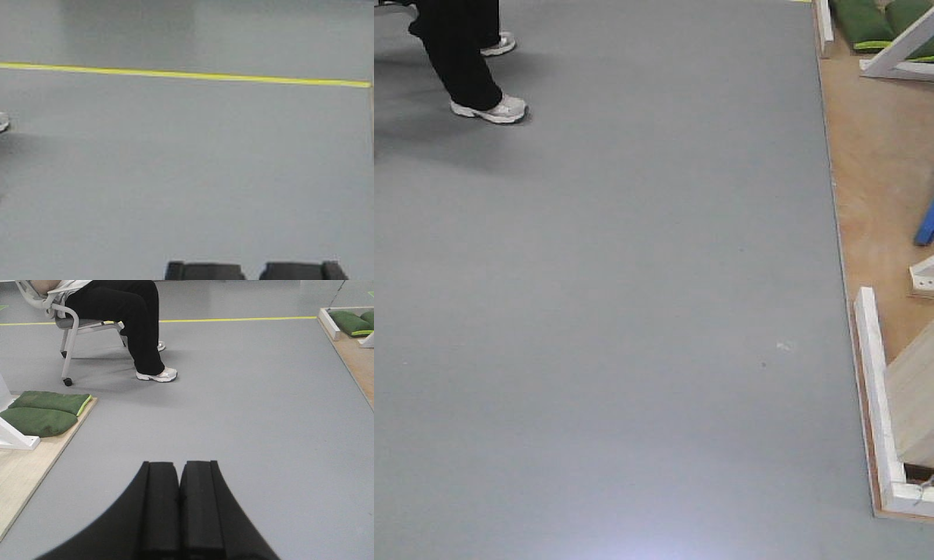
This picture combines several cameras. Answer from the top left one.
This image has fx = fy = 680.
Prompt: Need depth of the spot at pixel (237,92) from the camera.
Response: 2.75 meters

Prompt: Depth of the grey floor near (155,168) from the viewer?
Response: 2.17 meters

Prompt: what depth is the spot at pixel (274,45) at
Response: 3.31 meters

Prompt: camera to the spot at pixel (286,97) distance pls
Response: 2.67 meters

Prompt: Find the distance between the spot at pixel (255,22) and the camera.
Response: 3.67 meters

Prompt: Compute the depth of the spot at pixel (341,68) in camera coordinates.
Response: 2.97 meters

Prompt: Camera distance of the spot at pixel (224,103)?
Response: 2.65 meters

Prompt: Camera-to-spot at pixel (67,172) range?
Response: 2.16 meters

